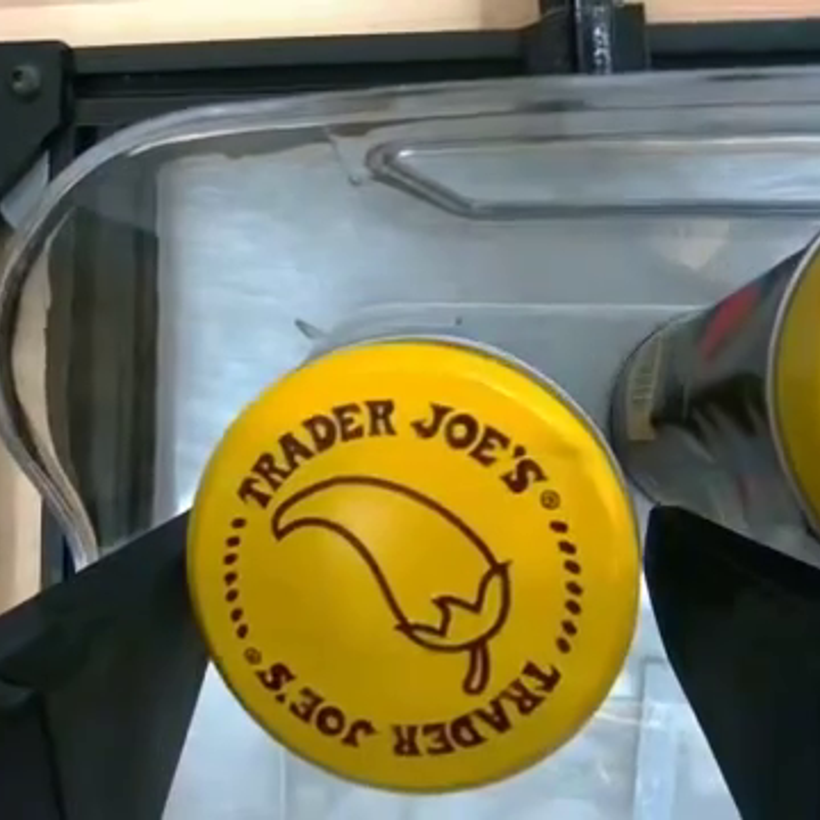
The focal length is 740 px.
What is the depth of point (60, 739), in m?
0.060
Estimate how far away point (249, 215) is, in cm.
19.7
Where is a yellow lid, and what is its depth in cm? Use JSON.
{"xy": [411, 543], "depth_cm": 7.2}
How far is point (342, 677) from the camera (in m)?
0.074
